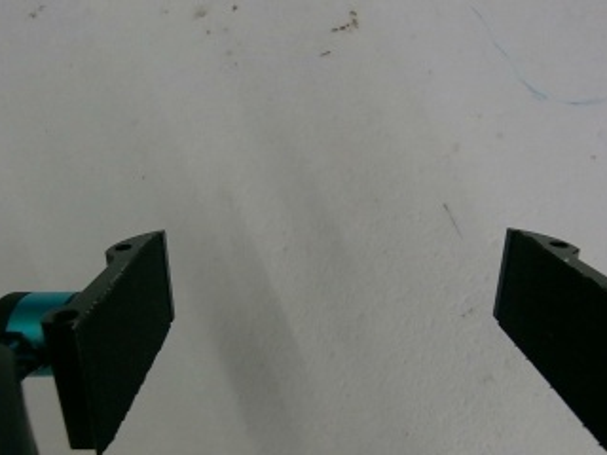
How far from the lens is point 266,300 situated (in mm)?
162

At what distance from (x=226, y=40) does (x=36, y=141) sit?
8.8 cm

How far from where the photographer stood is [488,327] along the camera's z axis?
0.173 m

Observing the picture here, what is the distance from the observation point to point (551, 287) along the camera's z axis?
0.085m

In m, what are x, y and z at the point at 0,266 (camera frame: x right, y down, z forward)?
(-0.114, 0.015, 0.151)

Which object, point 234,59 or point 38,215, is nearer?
point 38,215

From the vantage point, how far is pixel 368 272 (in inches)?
6.67

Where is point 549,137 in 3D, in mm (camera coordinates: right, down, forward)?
(112, -41, 190)

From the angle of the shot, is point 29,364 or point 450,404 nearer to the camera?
point 29,364

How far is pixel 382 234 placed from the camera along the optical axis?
0.173 meters

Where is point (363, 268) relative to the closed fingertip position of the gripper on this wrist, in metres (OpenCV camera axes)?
(0.019, 0.010, 0.057)

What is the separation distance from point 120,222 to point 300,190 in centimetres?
7.3

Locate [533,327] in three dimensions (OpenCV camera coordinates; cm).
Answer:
(5.0, 2.2, 9.1)

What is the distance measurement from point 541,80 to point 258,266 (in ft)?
0.513

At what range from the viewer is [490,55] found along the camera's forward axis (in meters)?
0.192

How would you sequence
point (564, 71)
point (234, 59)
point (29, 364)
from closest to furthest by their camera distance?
point (29, 364) < point (234, 59) < point (564, 71)

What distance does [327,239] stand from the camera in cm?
16.9

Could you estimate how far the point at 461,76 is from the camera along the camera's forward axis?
18.9 centimetres

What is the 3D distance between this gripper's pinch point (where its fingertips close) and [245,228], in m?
0.060

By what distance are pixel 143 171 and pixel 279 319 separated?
80 millimetres

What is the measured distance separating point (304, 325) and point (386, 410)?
46 mm

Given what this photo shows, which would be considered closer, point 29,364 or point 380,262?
point 29,364

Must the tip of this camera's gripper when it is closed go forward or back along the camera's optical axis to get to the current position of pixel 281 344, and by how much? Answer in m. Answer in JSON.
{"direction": "forward", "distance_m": 0.048}

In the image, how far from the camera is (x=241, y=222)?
6.51 inches

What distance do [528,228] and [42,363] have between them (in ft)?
0.601

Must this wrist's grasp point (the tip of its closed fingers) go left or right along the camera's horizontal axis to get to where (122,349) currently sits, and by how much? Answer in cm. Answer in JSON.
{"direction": "left", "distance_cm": 3.9}

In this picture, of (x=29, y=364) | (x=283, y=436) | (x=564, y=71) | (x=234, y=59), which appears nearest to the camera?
(x=29, y=364)
